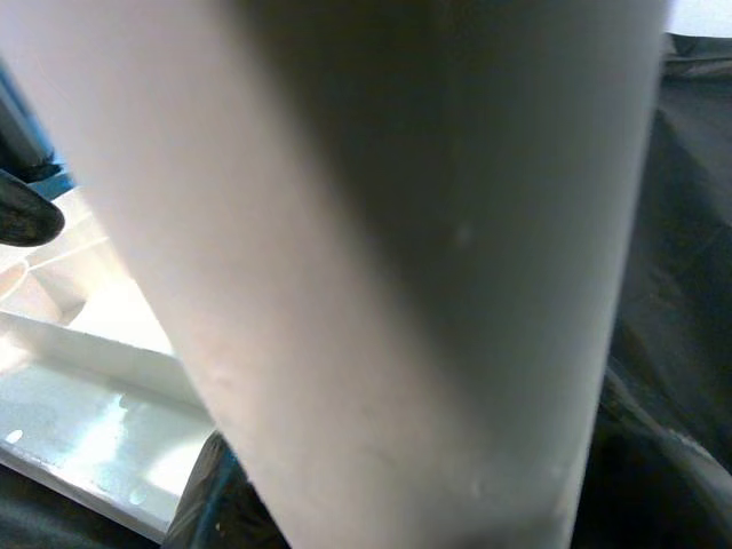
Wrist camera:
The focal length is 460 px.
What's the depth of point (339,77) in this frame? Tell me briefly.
The range from the camera to point (339,77) is 4.2 centimetres.
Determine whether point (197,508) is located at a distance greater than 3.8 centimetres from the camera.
Yes
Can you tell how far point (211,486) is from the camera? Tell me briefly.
Point (211,486) is at a depth of 6.2 centimetres.
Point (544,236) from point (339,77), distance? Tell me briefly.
distance from point (544,236) to point (339,77) is roughly 3.1 centimetres
